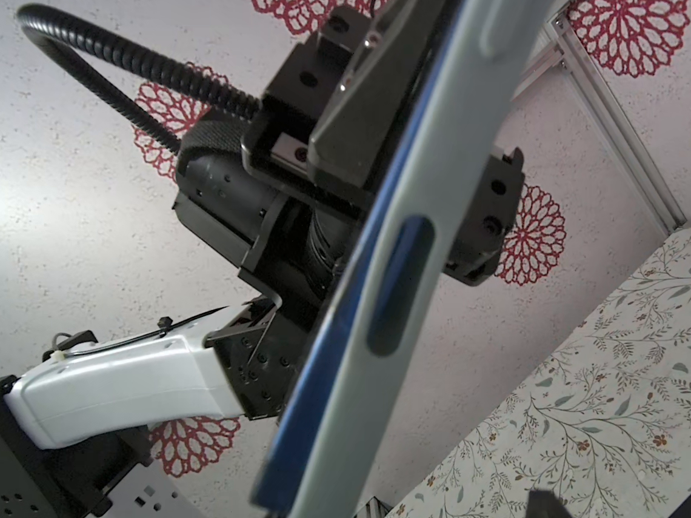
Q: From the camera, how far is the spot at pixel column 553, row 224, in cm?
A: 70.0 cm.
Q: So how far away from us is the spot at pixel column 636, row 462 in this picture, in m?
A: 0.375 m.
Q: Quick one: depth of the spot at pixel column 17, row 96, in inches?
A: 27.0 in.
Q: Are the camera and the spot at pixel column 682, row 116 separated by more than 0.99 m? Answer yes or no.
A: No.
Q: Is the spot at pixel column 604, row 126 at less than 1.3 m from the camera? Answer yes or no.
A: Yes.
